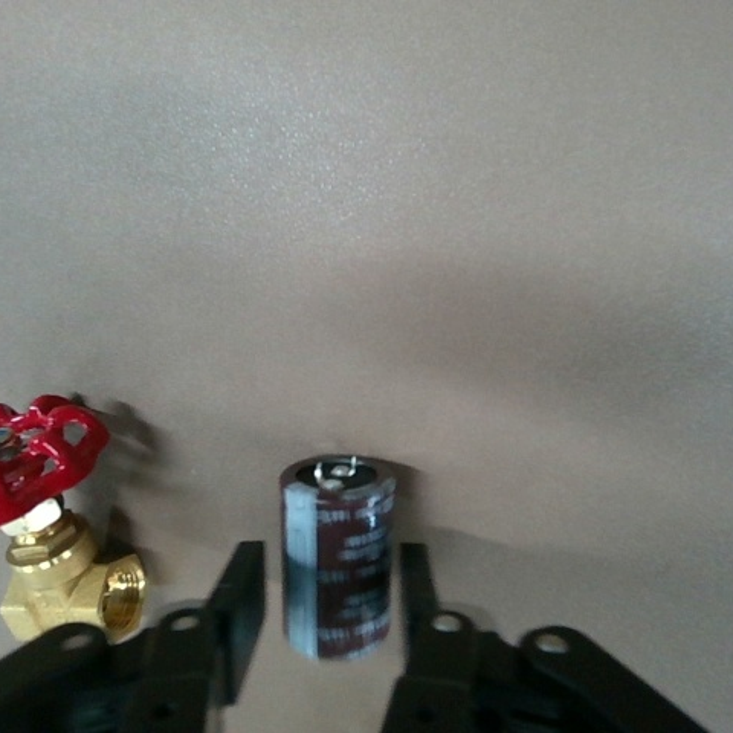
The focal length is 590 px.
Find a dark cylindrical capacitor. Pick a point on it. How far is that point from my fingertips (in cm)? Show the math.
Where the fingertips would meet: at (329, 596), depth ≈ 16.4 cm
Dark cylindrical capacitor: at (336, 497), depth ≈ 14.2 cm
Ahead = object depth - fingertip depth = 14.2 - 16.4 = -2.2 cm
Right of the fingertips ≈ 0.3 cm
Down from the fingertips ≈ -3.3 cm
Distance = √(ahead² + right² + down²) = √((-2.2)² + 0.3² + (-3.3)²) = 4.0 cm
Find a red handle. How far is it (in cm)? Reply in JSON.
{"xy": [31, 464], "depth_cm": 15.0}
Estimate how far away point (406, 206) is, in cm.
15.2
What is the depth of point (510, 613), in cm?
17.2
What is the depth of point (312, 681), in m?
0.190
